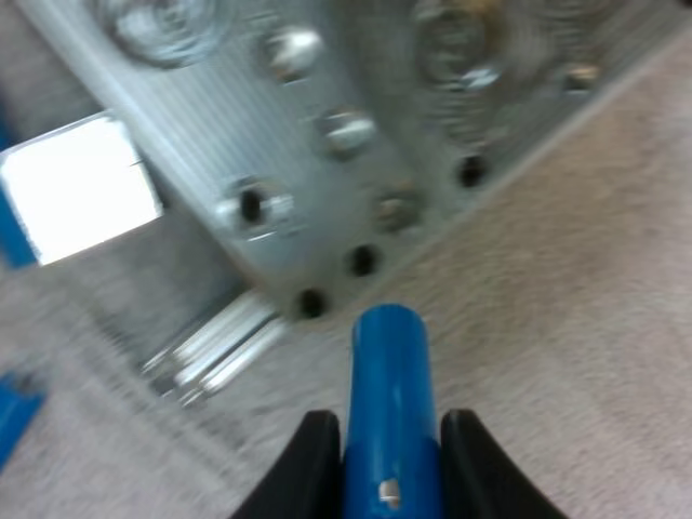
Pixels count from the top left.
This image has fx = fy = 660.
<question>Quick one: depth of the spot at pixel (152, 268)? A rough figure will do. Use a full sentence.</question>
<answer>From the lens, the spot at pixel (152, 268) is about 26 cm away.</answer>
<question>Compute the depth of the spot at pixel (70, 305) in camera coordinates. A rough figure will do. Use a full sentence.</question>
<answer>The spot at pixel (70, 305) is at a depth of 26 cm.</answer>
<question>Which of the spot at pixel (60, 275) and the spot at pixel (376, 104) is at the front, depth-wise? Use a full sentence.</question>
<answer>In the comparison between the spot at pixel (60, 275) and the spot at pixel (376, 104), the closer to the camera is the spot at pixel (376, 104).</answer>
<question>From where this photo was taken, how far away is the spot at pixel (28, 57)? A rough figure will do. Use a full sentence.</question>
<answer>Relative to the camera, the spot at pixel (28, 57) sits at a depth of 24 cm.</answer>
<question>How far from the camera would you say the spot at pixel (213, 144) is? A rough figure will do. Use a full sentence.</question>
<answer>The distance between the lens and the spot at pixel (213, 144) is 20 cm.</answer>
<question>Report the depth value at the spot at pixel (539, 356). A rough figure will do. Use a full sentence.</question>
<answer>Seen from the camera, the spot at pixel (539, 356) lies at a depth of 30 cm.</answer>
